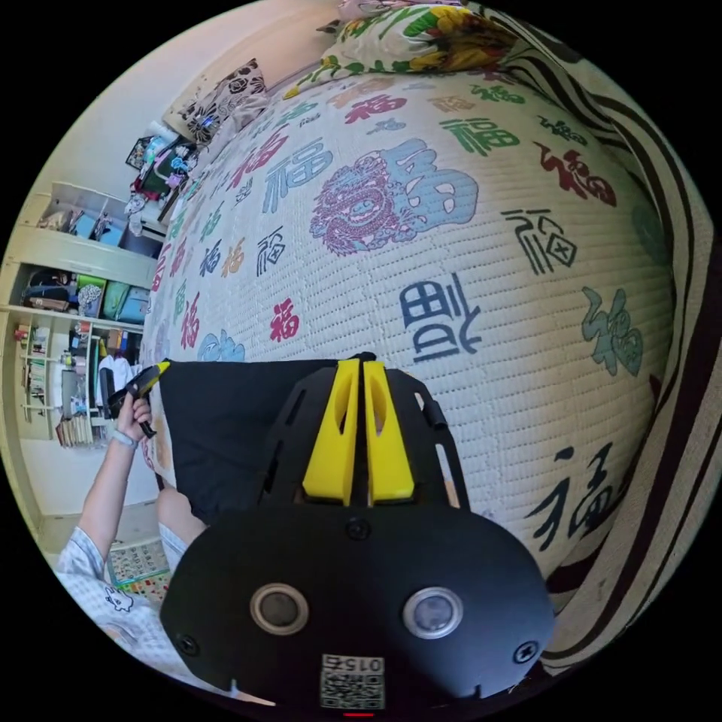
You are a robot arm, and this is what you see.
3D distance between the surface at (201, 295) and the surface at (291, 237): 217 millimeters
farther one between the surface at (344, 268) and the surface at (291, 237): the surface at (291, 237)
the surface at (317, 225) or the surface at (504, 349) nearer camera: the surface at (504, 349)
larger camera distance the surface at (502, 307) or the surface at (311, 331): the surface at (311, 331)
